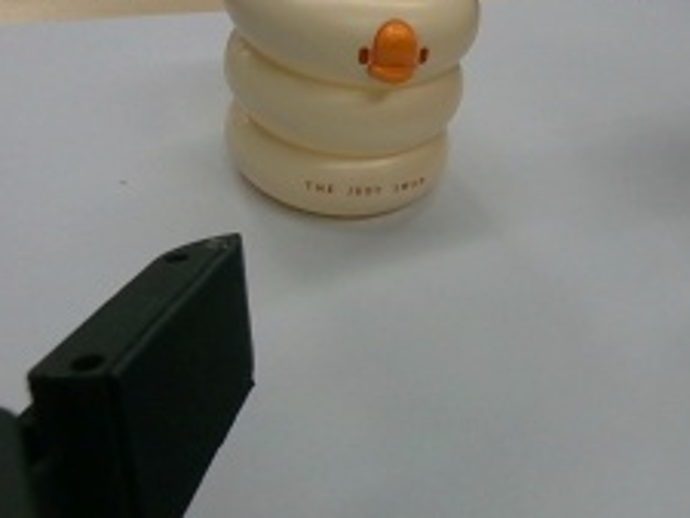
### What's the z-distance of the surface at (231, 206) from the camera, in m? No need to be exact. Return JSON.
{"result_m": 0.30}

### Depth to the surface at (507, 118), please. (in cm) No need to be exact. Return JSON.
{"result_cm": 39}

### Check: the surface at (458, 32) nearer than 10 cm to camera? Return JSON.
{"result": false}

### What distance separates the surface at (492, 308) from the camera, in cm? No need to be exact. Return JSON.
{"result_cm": 27}

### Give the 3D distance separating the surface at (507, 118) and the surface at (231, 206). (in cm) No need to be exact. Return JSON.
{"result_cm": 18}

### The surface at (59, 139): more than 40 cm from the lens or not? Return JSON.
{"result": false}

